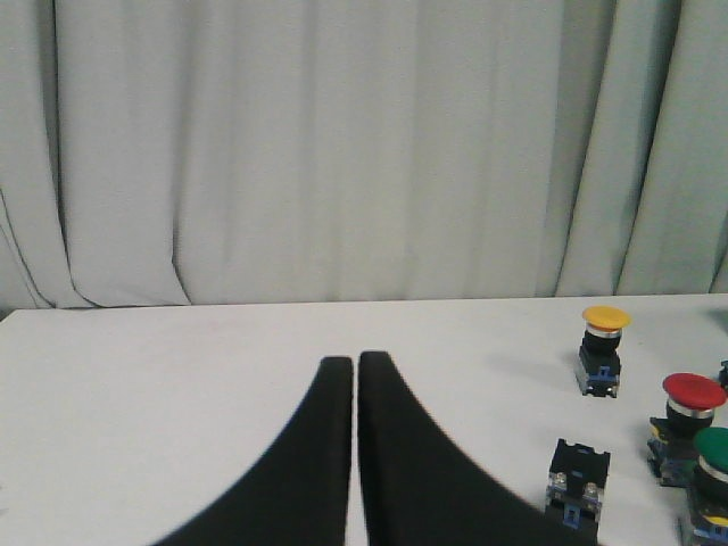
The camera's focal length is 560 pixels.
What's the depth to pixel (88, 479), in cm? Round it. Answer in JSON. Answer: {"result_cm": 41}
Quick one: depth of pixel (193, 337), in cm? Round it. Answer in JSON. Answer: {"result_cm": 60}
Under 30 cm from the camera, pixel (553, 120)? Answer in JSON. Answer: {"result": false}
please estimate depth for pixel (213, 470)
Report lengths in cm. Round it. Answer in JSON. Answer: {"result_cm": 42}
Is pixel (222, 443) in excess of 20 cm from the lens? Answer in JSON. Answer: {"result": true}
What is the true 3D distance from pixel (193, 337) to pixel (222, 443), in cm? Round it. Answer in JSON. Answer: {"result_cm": 18}
